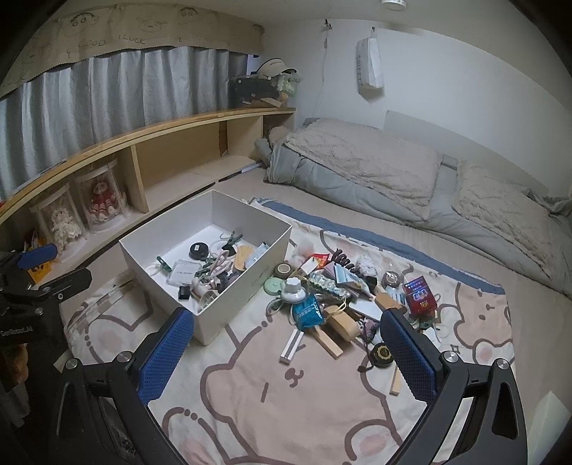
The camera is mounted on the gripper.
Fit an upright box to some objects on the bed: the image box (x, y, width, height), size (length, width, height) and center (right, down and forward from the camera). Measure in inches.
1. white rectangular stick: [280, 329, 24, 35]; [2.5, 0.8, 0.8]; [0.4, 8.0, 13.8] in

